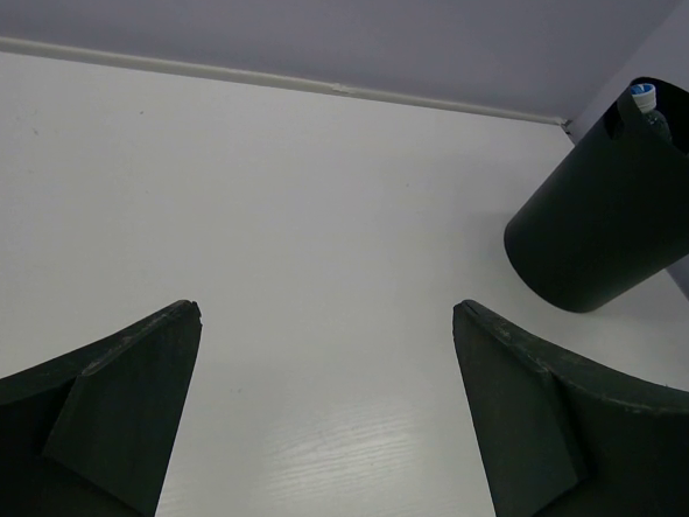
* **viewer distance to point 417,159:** 70.7 centimeters
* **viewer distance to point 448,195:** 67.9 centimeters
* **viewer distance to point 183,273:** 45.9 centimeters
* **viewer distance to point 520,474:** 9.6 centimeters
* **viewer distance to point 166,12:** 60.4 centimeters
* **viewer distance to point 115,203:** 48.0 centimeters
